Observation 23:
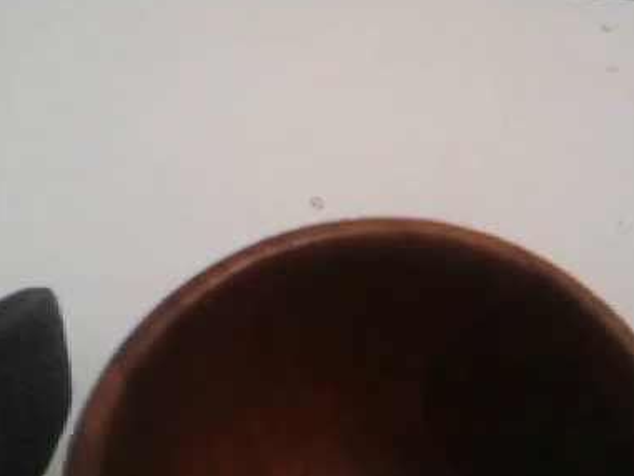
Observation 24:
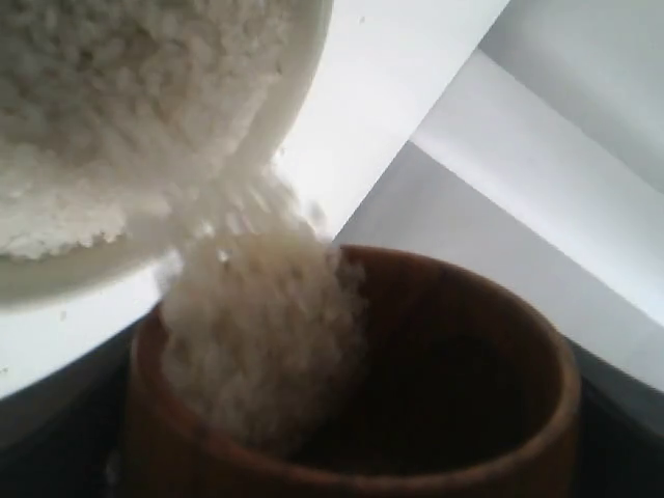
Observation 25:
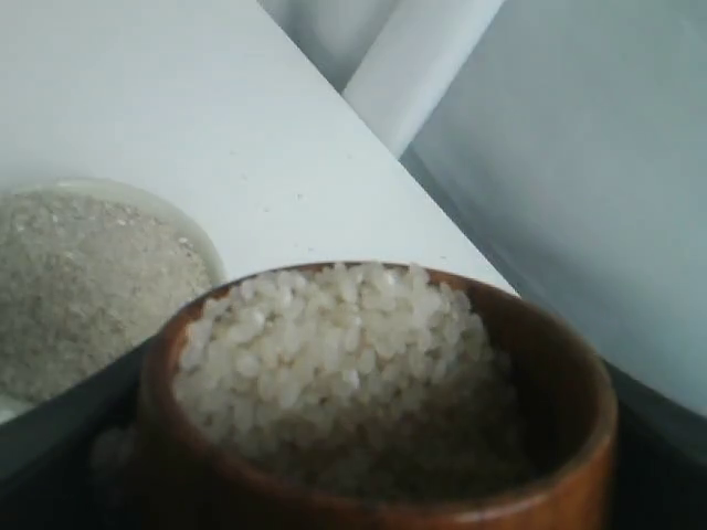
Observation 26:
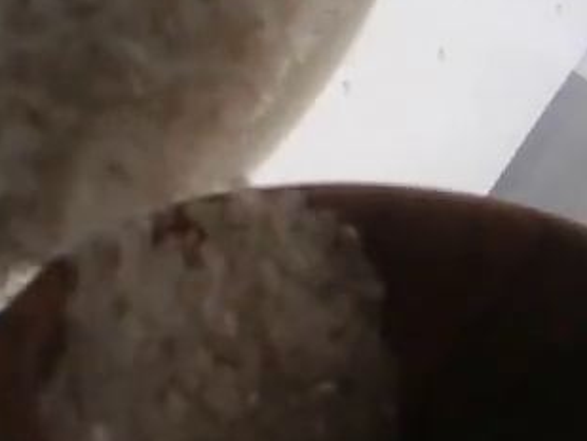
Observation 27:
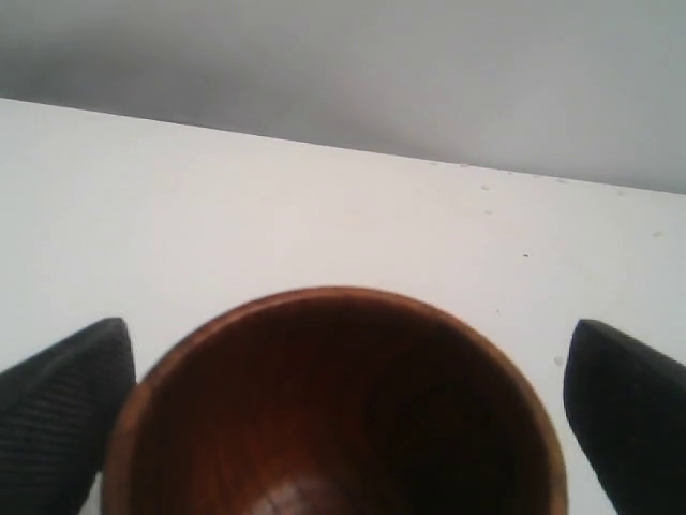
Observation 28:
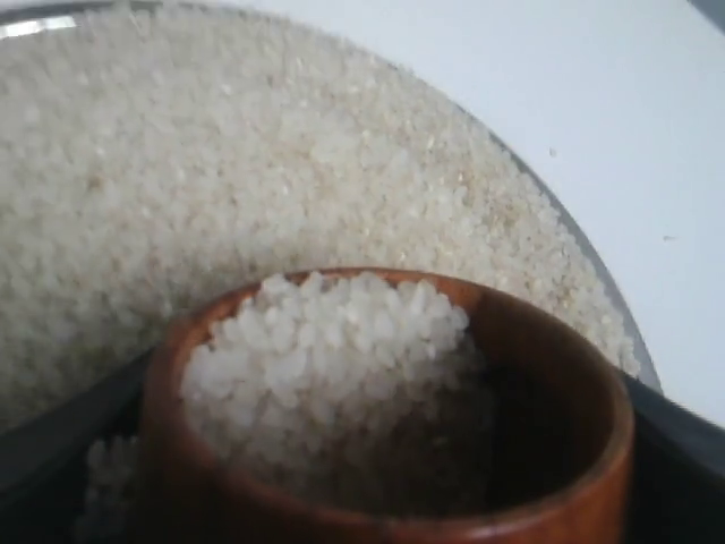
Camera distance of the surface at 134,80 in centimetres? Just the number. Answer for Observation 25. 41.7
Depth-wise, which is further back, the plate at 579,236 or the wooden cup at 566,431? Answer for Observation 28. plate
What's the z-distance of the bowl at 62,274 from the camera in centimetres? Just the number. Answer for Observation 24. 13.0
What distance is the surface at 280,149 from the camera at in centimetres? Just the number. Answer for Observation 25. 44.1
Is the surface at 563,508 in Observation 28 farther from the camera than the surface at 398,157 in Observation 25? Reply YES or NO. NO
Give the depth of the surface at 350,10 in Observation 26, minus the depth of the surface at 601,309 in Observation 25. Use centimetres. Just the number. -31.6
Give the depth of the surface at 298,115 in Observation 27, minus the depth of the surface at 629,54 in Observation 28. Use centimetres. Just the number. 8.5
